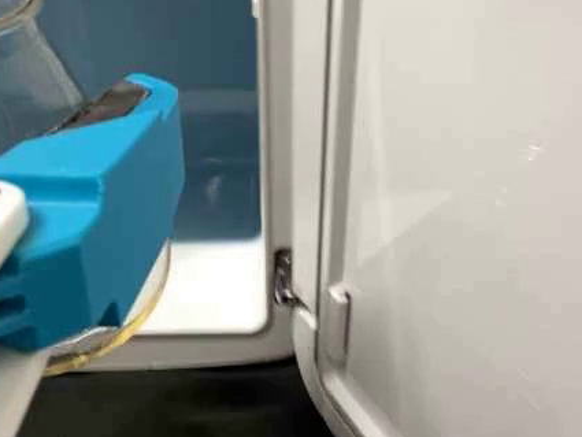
If you stretched a string from the spot at (380, 8) straight to the spot at (238, 160), how long would it be? No need to be exact. Tell me briefly.
It's about 12 inches.

For the log: distance between the spot at (529, 330) and the spot at (47, 411)? No need to be exact. Tell me briefly.
~10 inches

the depth at the spot at (206, 219)? No need to be exact. Tell me briefly.
Looks like 16 inches.

Is the spot at (327, 69) or the spot at (238, 160) the nearer one? Tell me briefly.
The spot at (327, 69) is nearer.

